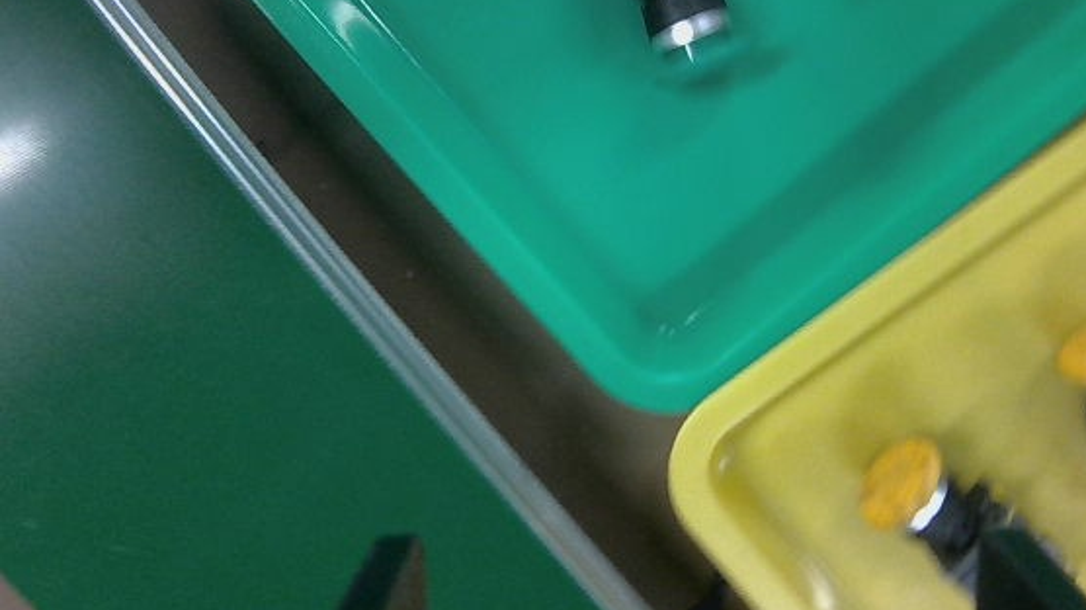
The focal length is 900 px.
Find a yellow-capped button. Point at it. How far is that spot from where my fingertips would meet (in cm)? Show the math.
Where the fingertips would meet: pixel (697, 558), depth: about 16.0 cm
Yellow-capped button: pixel (905, 478), depth: about 33.9 cm
Forward = object depth - fingertip depth = 33.9 - 16.0 = 17.9 cm
Right of the fingertips: about 9.0 cm
Down from the fingertips: about 3.7 cm
Total distance = sqrt(forward^2 + right^2 + down^2) = sqrt(17.9^2 + 9.0^2 + 3.7^2) = 20.4 cm
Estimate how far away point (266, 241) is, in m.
0.291
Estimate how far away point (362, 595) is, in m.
0.123
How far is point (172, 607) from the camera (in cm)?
31.0
